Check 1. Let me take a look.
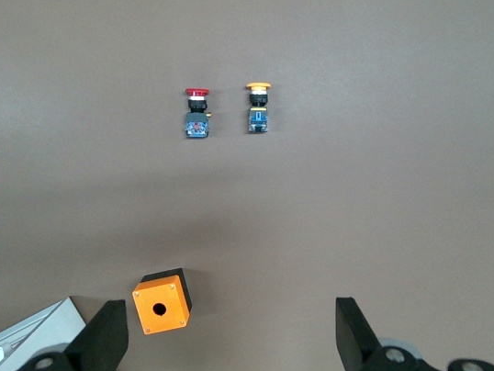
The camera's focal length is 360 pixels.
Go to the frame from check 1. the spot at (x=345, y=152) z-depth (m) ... 0.60
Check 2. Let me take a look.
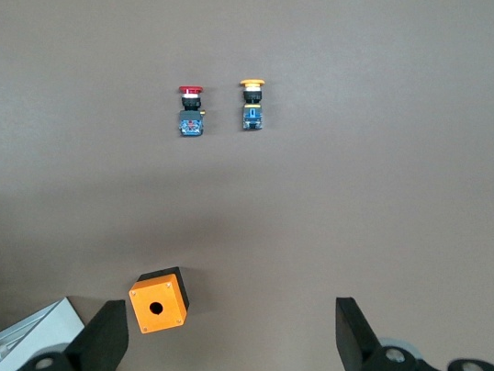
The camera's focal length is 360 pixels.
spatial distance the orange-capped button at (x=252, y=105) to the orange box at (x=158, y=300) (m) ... 0.35
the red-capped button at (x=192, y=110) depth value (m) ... 0.57
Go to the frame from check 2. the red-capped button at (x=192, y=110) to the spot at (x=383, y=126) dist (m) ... 0.32
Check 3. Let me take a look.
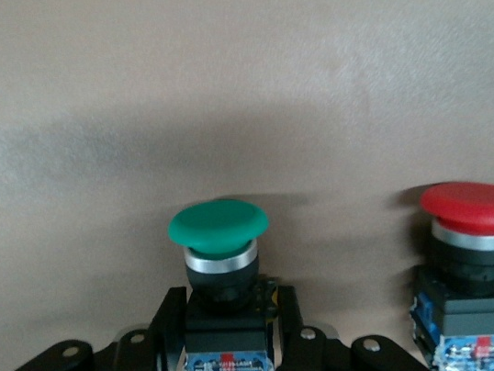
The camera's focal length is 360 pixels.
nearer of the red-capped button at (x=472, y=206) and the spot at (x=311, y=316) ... red-capped button at (x=472, y=206)
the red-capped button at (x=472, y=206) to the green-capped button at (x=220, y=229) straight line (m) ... 0.09
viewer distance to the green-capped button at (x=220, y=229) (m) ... 0.13
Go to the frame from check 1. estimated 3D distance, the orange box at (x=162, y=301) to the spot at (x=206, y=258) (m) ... 0.10
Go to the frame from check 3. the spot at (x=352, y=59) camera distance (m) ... 0.15
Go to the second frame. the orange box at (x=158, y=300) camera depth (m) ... 0.59
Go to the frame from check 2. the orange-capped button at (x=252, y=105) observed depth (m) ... 0.56
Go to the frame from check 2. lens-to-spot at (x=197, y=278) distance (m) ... 0.64
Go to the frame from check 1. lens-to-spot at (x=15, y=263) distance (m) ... 0.64
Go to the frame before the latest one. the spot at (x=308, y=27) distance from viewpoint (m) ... 0.56
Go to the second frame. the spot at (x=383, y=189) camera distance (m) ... 0.61
